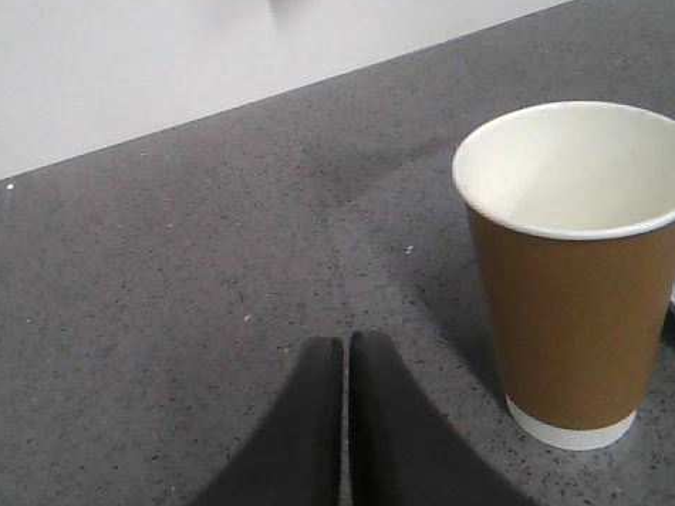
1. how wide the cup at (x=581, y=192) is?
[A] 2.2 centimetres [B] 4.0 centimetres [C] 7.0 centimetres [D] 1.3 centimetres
C
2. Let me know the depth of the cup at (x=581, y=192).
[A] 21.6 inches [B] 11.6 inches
B
